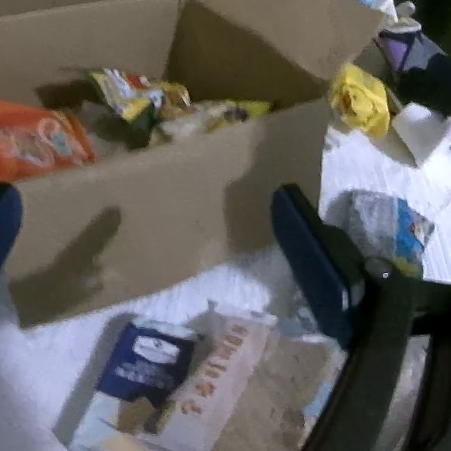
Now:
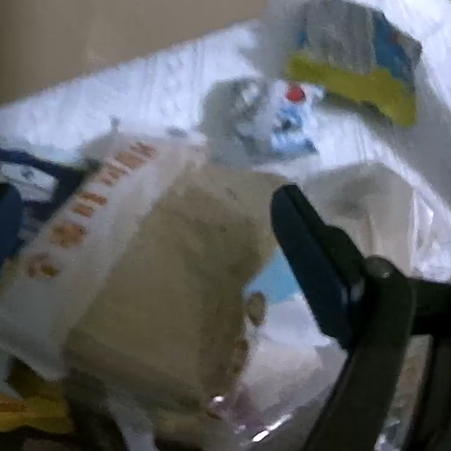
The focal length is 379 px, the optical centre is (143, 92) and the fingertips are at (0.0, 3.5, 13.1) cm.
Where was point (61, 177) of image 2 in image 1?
[180, 346]
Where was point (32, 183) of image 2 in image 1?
[161, 351]
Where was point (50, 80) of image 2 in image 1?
[171, 280]
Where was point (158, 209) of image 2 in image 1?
[257, 371]
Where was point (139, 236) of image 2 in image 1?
[247, 390]
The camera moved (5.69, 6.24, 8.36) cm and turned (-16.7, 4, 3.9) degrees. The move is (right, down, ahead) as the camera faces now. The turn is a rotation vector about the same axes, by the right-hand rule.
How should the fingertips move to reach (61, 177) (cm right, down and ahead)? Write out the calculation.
Match in image 1: (180, 346)
Lens distortion: too large to triangulate
Depth by eye: about 17.0 cm
Right of the camera = (x - centre x) * depth / focal length = (61 - 143) * 17.0 / 379 = -3.7 cm
Down from the camera = (y - centre y) * depth / focal length = (177 - 92) * 17.0 / 379 = 3.8 cm
Offset = (right, down, depth) - fingertips = (-3.7, 3.8, 17.0) - (0.0, 3.5, 13.1) = (-3.7, 0.3, 3.9) cm
Would closing now pinch that exact spot? no
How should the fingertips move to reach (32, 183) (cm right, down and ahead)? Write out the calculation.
Match in image 1: (161, 351)
Lens distortion: too large to triangulate
Depth by eye: about 16.5 cm
Right of the camera: about -5.1 cm
Down from the camera: about 4.2 cm
Offset = (right, down, depth) - fingertips = (-5.1, 4.2, 16.5) - (0.0, 3.5, 13.1) = (-5.1, 0.7, 3.4) cm
Would closing now pinch that exact spot? no
